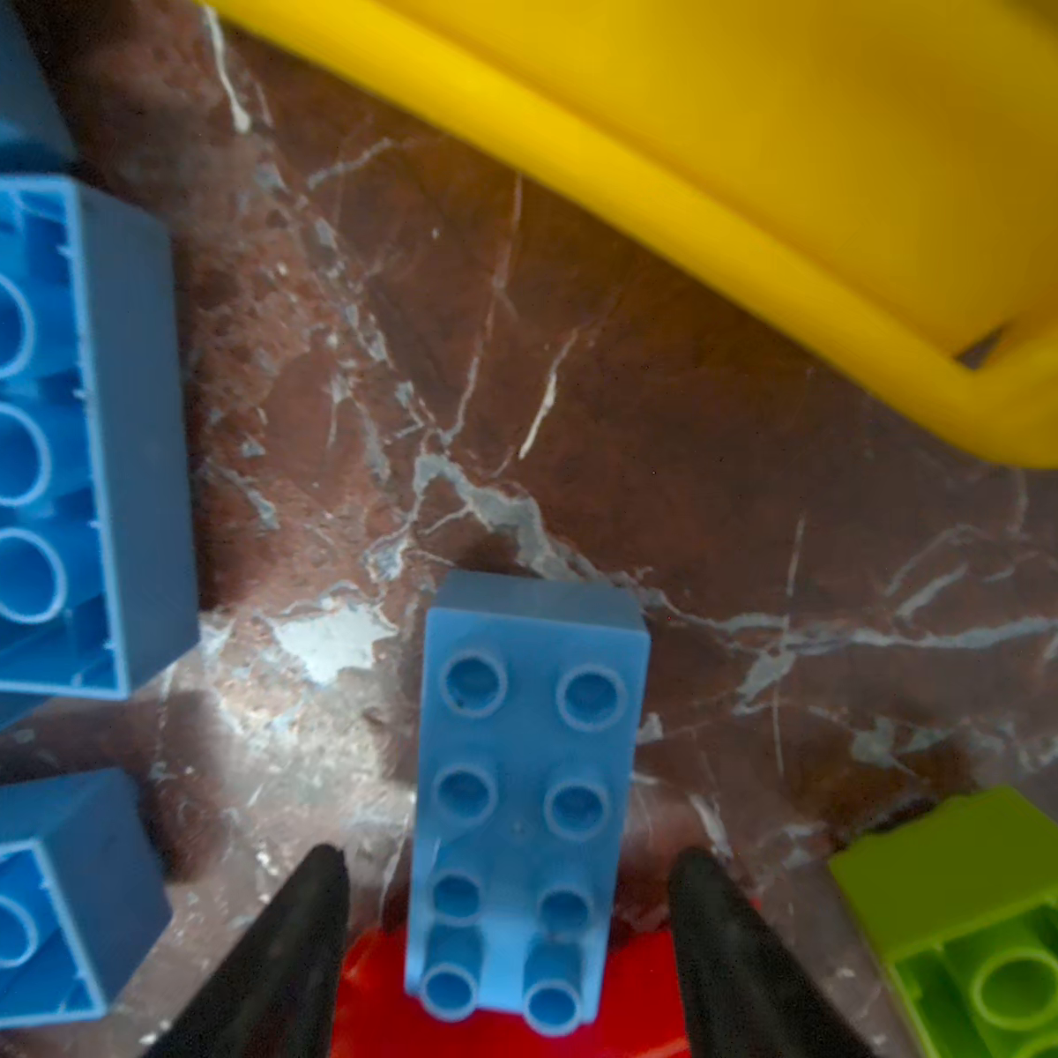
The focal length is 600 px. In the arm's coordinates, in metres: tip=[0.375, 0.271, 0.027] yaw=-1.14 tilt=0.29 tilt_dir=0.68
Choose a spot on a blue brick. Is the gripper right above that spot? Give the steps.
Blue brick: pixel (534, 753)
Spot straight below the gripper: (506, 871)
Offset right in the picture ≈ 0.005 m
Offset up in the picture ≈ 0.022 m
Picture right, in the arm's axes = (cos(yaw), sin(yaw)) = (cos(-1.14), sin(-1.14)) = (0.418, -0.909)
Picture up, in the arm's axes = (-sin(yaw), cos(yaw)) = (0.909, 0.418)
Move = offset right · picture right + offset up · picture up = 0.005 · (0.418, -0.909) + 0.022 · (0.909, 0.418) = (0.022, 0.005) m
Target = tip + move = (0.375, 0.271) + (0.022, 0.005) = (0.397, 0.276) m
Distance to move = √(0.022² + 0.005²) = 0.023 m
Lined up (within 0.02 m)? 0.023 ≥ 0.02, so no
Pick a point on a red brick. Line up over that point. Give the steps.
Red brick: pixel (373, 1000)
Spot straight below the gripper: (506, 871)
Offset right in the picture ≈ -0.023 m
Offset up in the picture ≈ -0.029 m
Picture right, in the arm's axes = (cos(yaw), sin(yaw)) = (cos(-1.14), sin(-1.14)) = (0.418, -0.909)
Picture up, in the arm's axes = (-sin(yaw), cos(yaw)) = (0.909, 0.418)
Move = offset right · picture right + offset up · picture up = -0.023 · (0.418, -0.909) + (-0.029) · (0.909, 0.418) = (-0.036, 0.009) m
Target = tip + move = (0.375, 0.271) + (-0.036, 0.009) = (0.339, 0.280) m
Distance to move = √((-0.036)² + 0.009²) = 0.037 m
Lined up already (within 0.02 m)? 0.037 ≥ 0.02, so no
